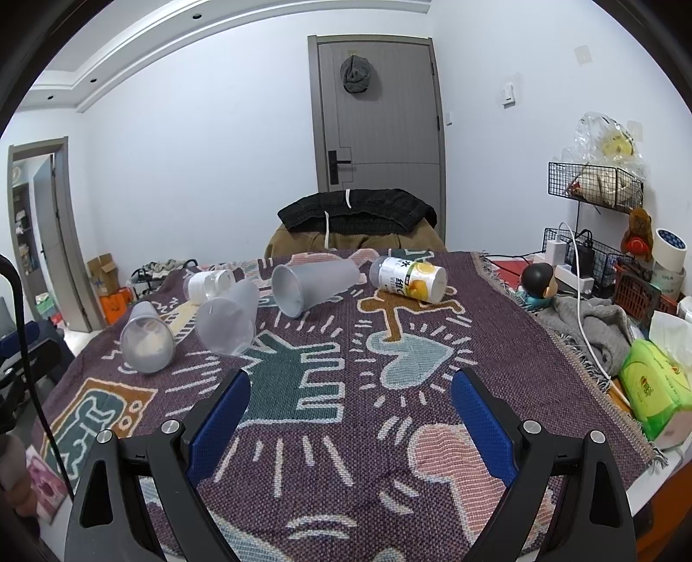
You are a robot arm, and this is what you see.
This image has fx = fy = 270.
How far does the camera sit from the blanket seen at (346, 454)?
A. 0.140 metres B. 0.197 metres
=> B
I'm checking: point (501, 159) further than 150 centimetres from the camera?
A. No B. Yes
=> A
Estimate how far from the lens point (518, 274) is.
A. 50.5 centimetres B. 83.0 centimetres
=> A
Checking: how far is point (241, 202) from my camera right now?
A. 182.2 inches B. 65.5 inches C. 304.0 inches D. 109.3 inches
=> B
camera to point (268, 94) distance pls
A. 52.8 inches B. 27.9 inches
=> A
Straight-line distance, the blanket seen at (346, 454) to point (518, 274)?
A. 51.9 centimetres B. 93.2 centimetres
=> A
